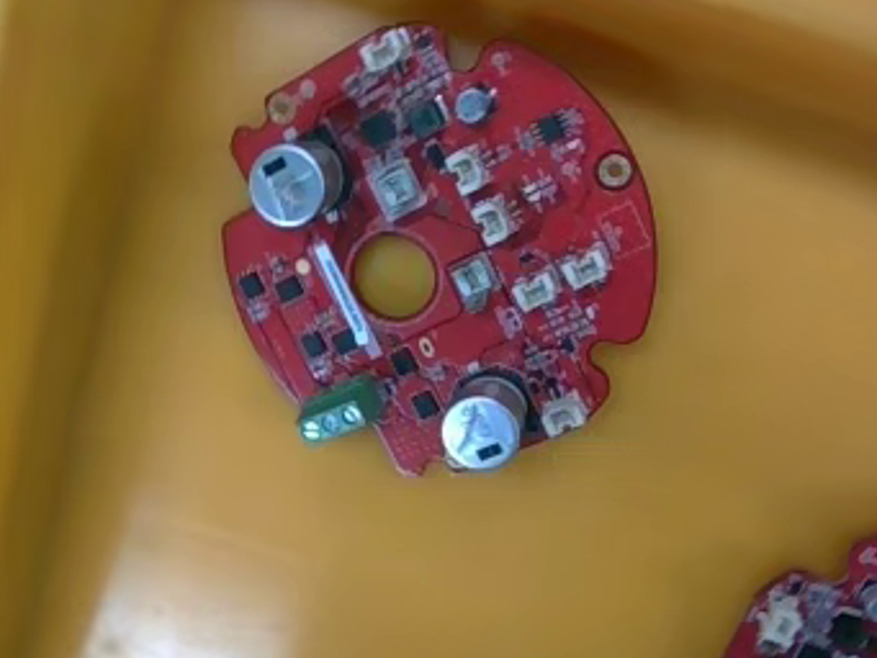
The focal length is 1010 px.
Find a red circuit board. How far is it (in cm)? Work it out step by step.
Pixel: (561, 183)
Edge pixels: (241, 309), (641, 176)
Apparent span = sqrt((641 - 241)^2 + (309 - 176)^2) = 422 px
Physical span ≈ 9.0 cm
Depth = focal length * physical span / apparent span = 1010 * 9.0 / 422 = 21.5 cm
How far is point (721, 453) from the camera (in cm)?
22.3
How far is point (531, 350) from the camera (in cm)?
21.2
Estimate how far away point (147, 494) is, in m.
0.250
